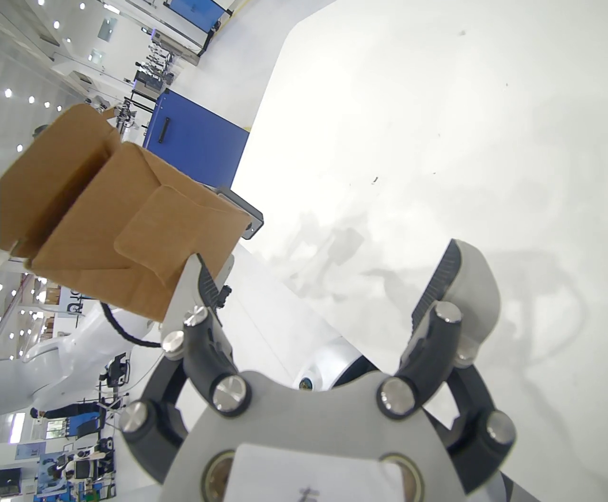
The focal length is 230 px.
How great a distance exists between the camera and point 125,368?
4.076 metres

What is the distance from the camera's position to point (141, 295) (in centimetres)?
12.7

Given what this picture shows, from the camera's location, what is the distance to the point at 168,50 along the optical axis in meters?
4.450

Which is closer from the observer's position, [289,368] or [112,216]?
[112,216]

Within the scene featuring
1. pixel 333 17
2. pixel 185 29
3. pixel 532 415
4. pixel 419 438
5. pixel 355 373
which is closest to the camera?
pixel 419 438

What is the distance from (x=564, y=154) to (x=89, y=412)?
6320mm

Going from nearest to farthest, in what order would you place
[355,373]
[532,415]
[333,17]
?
1. [532,415]
2. [333,17]
3. [355,373]

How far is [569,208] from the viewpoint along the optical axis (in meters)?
0.174

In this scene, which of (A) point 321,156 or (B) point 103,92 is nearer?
(A) point 321,156

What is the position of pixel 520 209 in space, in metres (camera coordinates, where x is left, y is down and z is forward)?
(-0.184, -0.028, 0.198)

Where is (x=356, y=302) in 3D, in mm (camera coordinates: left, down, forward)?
(-59, 78, 292)

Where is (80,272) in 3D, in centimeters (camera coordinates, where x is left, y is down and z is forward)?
(11.6, 1.6, 10.7)

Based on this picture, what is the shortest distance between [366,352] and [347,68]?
462mm

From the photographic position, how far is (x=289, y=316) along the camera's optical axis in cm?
133.1

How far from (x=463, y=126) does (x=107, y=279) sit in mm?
337

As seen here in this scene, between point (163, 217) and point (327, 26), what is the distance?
59.2 centimetres

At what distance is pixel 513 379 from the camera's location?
176 millimetres

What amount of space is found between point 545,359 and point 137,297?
28.8 centimetres

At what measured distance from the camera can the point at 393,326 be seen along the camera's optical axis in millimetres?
253

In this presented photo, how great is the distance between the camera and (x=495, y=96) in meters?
0.229

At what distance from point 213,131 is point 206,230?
4.517ft

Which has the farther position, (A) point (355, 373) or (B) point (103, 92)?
(B) point (103, 92)

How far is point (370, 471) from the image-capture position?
0.043 metres
